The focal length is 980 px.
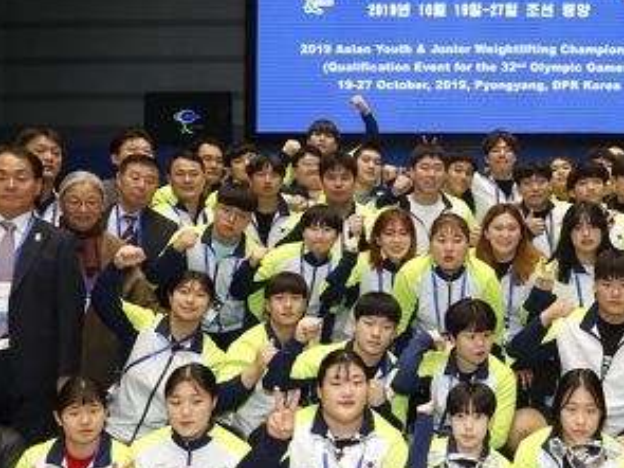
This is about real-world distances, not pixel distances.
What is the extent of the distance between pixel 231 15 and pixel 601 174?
20.0 feet

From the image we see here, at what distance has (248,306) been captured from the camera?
4.82 metres

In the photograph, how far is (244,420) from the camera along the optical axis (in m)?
4.37

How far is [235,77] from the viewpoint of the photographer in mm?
10572

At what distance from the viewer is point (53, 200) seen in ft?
16.6

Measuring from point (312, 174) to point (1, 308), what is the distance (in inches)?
103

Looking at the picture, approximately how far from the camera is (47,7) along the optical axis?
438 inches

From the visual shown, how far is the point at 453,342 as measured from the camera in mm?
3952

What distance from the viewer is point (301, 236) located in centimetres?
484

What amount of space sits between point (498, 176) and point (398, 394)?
2672 millimetres

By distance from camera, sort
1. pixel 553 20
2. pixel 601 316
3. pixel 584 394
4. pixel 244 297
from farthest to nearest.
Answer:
pixel 553 20, pixel 244 297, pixel 601 316, pixel 584 394

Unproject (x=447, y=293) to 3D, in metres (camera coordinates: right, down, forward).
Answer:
(0.61, 0.27, 4.42)

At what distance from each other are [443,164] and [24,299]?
7.24 ft

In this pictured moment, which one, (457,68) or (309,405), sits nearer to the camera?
(309,405)

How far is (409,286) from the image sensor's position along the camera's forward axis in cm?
447

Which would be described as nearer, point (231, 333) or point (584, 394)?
point (584, 394)

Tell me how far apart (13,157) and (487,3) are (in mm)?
6723

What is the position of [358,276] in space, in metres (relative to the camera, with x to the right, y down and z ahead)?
(0.23, 0.20, 4.75)

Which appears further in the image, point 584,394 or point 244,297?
point 244,297

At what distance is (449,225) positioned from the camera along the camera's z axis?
13.9 feet

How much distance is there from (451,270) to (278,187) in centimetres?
144

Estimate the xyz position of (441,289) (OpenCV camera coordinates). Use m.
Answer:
(0.59, 0.25, 4.43)

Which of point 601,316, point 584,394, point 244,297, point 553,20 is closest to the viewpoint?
point 584,394
